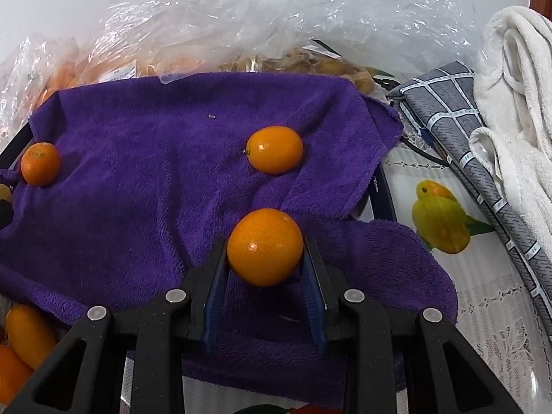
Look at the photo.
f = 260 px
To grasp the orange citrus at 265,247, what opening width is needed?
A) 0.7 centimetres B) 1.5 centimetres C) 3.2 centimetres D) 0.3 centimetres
C

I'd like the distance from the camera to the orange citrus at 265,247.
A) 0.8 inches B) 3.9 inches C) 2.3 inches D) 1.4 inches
B

